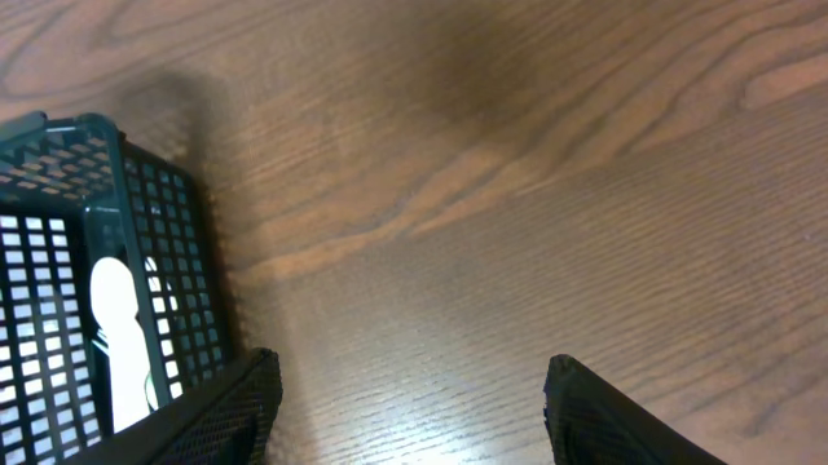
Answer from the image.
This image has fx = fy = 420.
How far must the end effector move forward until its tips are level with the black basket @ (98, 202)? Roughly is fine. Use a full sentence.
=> The forward offset of the black basket @ (98, 202) from the gripper's fingertips along the tool axis is 23cm.
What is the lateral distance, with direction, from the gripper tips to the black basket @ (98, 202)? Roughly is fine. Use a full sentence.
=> The lateral shift required before the jaws line up with the black basket @ (98, 202) is 24cm left.
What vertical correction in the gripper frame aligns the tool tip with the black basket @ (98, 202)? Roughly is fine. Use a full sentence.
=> The up/down offset of the black basket @ (98, 202) from the tool axis, in gripper coordinates, is 4cm down.
